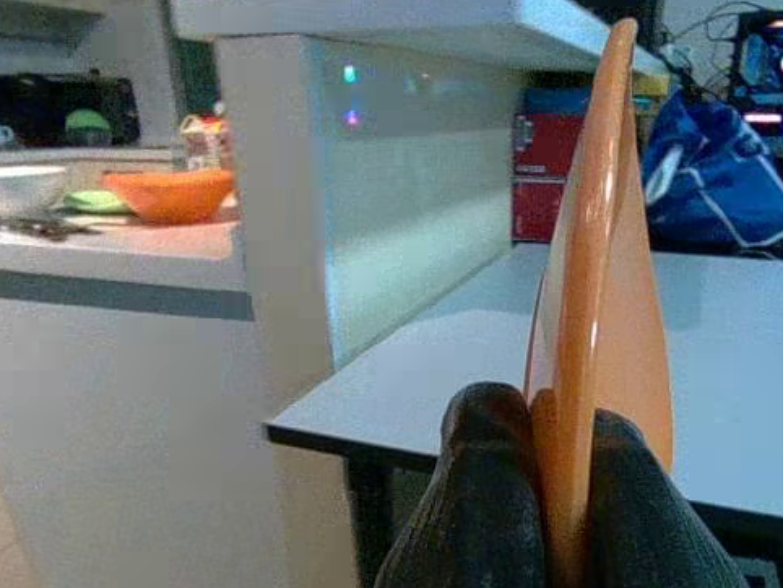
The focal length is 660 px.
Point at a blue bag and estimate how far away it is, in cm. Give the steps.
Pixel: (717, 192)
Edge pixels: (724, 104), (724, 244)
Apparent size = 244 - 104 = 140 px
Real size ~ 22.4 cm
Distance from the camera = focal length * real size / apparent size = 660 * 22.4 / 140 = 105.6 cm
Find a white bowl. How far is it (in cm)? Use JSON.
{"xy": [23, 190], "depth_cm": 91.0}
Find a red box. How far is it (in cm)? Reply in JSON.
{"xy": [536, 192], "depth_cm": 108.0}
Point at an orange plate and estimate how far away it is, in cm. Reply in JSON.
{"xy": [164, 198], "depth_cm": 84.7}
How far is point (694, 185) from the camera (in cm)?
105.5
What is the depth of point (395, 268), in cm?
73.7
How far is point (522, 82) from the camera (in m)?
1.070
